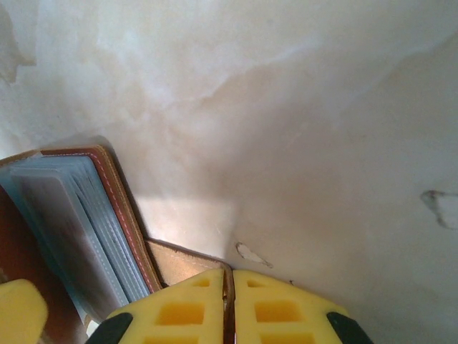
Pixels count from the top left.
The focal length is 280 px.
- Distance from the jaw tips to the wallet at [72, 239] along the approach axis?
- 0.6 in
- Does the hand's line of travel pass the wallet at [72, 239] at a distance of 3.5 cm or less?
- no
